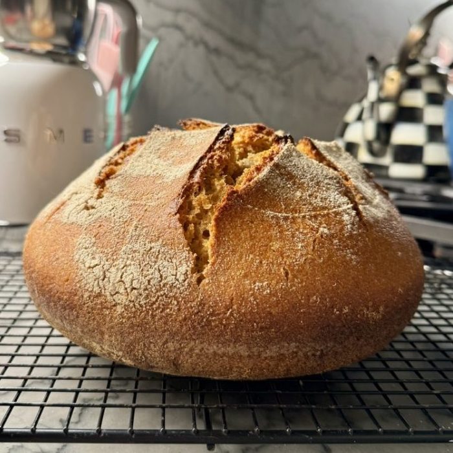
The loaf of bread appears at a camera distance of 408 mm.
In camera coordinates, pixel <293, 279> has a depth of 406 mm.
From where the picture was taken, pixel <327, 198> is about 437 mm away.
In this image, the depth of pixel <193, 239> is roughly 420 mm.
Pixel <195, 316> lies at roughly 399 mm from the camera.
